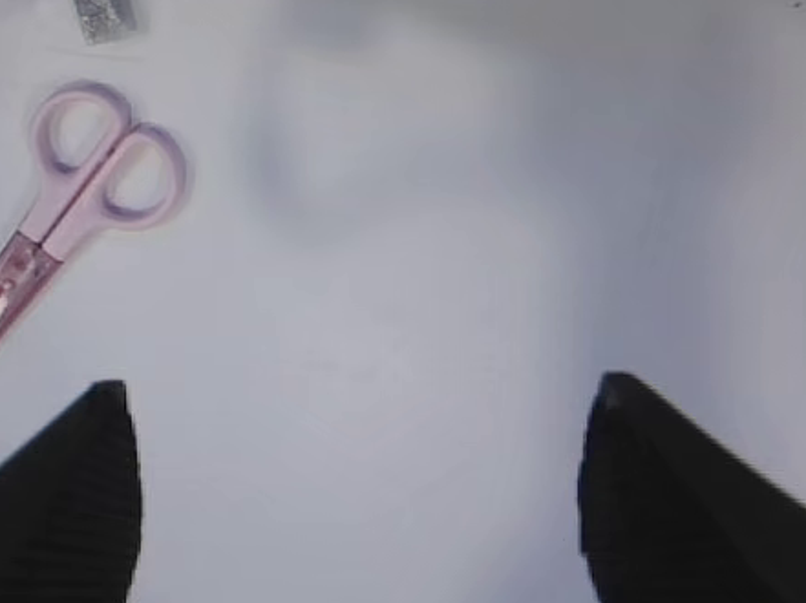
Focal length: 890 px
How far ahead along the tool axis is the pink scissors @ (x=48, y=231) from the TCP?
17.3cm.
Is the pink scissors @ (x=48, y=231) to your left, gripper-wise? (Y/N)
Y.
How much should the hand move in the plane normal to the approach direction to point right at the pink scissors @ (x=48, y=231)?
9.9cm to the left / 5.6cm down.
